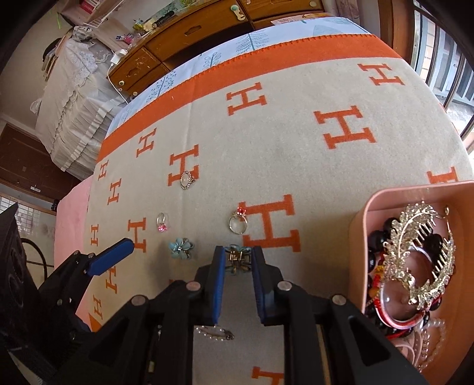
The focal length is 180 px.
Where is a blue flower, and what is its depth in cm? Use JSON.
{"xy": [180, 249], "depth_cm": 15.6}
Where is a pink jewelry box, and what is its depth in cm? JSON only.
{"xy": [385, 203], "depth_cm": 8.2}
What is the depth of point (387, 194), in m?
0.070
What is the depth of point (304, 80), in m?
0.156
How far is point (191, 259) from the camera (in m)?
0.163
